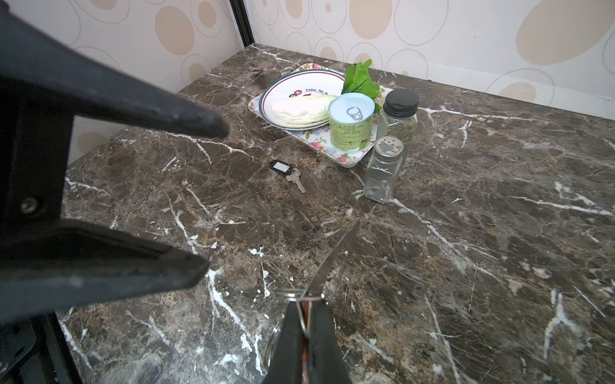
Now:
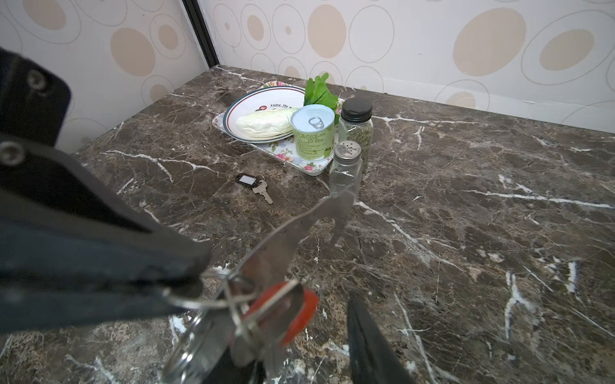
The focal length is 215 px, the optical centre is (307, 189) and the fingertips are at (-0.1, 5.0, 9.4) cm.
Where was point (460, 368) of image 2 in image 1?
[489, 379]
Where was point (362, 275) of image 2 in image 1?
[392, 274]
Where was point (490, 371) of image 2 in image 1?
out of view
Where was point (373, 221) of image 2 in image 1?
[407, 220]
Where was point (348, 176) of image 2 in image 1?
[386, 173]
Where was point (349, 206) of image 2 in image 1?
[383, 202]
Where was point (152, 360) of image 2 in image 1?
[196, 326]
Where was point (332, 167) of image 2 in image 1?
[369, 162]
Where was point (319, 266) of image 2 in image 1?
[349, 260]
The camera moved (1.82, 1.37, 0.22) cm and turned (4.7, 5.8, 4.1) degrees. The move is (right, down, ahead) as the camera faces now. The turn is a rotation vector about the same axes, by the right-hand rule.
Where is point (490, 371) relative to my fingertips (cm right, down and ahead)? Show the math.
In image 1: out of view, so can't triangulate
Depth ~ 19.8 cm
Right of the camera ~ 16.9 cm
Down from the camera ~ 15.7 cm
From the fingertips = (right, down, depth) - fingertips = (16.9, 15.7, 19.8) - (-0.1, 5.0, 9.4) = (17.0, 10.7, 10.4) cm
If I closed now, would that point be between the fingertips? no
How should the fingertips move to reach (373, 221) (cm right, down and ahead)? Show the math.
In image 1: (407, 220)
Lens distortion: small
Without the rotation = (407, 220) rotated by (-4.7, -5.8, -4.1) degrees = (385, 230)
Parallax in x = 385 - 373 = 12 px
Pixels from centre = 385 - 307 = 78 px
Depth = (focal length * move right - pixels from centre * move ahead) / parallax = (215 * 1.82 - 78 * 0.22) / 12 = (391.3 - 17.16) / 12 = 374.14 / 12 = 31.2 cm
Right of the camera ~ 9.5 cm
Down from the camera ~ 4.3 cm
From the fingertips = (right, down, depth) - fingertips = (9.5, 4.3, 31.2) - (-0.1, 5.0, 9.4) = (9.6, -0.7, 21.8) cm
If I closed now, would that point be between the fingertips? no
